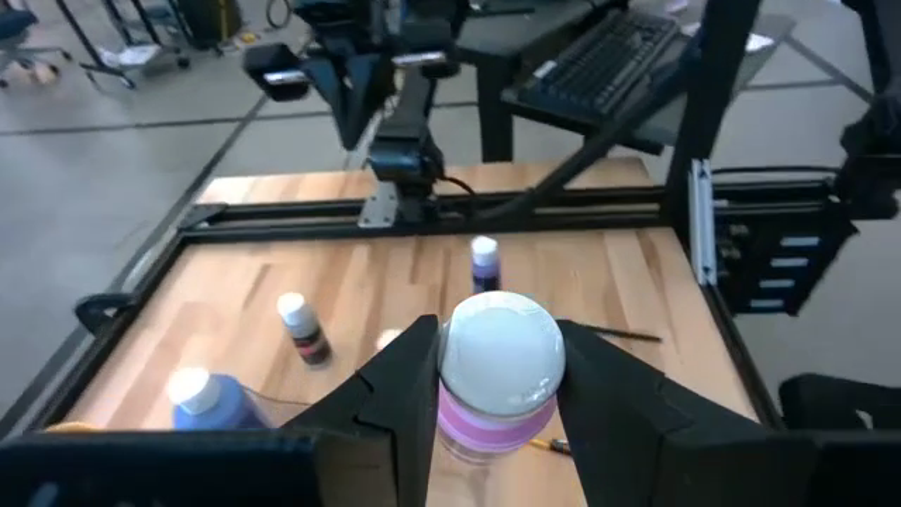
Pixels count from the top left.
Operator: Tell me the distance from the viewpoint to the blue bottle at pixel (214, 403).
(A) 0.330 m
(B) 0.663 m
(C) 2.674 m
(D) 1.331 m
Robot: (A) 0.330 m
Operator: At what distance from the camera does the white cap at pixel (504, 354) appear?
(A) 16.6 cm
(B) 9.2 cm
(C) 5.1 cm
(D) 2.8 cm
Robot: (B) 9.2 cm
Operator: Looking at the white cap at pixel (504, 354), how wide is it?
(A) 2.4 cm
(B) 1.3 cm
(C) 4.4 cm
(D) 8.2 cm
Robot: (A) 2.4 cm
